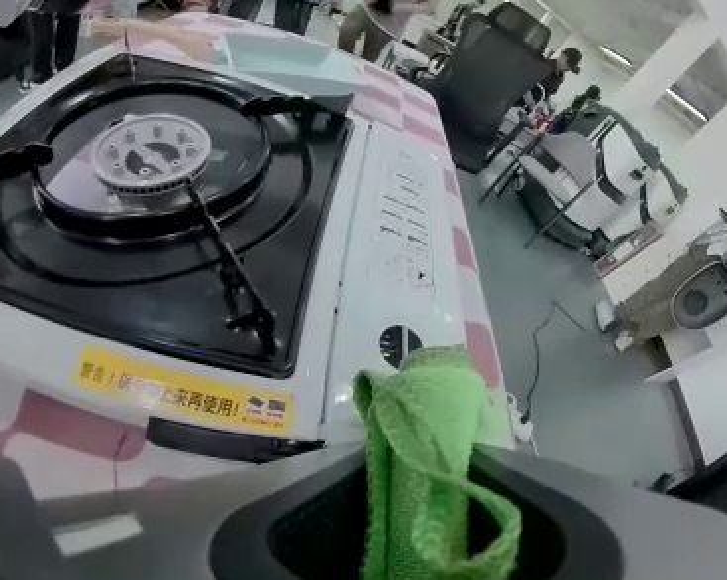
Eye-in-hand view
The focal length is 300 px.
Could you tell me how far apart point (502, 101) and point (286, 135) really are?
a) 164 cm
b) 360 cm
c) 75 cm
a
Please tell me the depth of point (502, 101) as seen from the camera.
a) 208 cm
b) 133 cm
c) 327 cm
b
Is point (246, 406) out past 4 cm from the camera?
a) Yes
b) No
a
